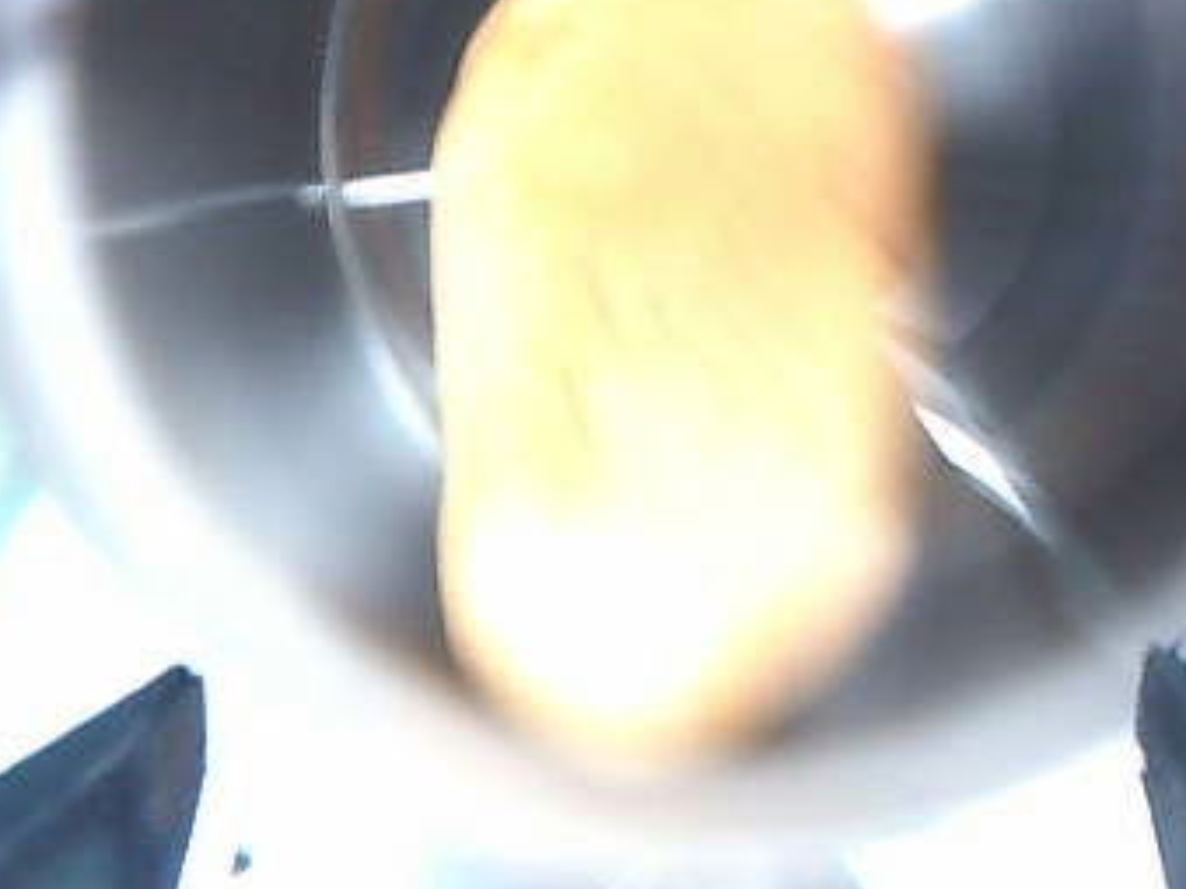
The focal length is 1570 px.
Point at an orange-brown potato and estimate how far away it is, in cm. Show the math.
Pixel: (687, 145)
Edges: (435, 323), (890, 323)
Size in the image = 890 - 435 = 455 px
Physical size ≈ 5.0 cm
Distance = focal length × physical size / size in the image = 1570 × 5.0 / 455 = 17.3 cm
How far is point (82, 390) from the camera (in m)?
0.174
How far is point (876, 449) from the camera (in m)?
0.175
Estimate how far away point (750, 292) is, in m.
0.168
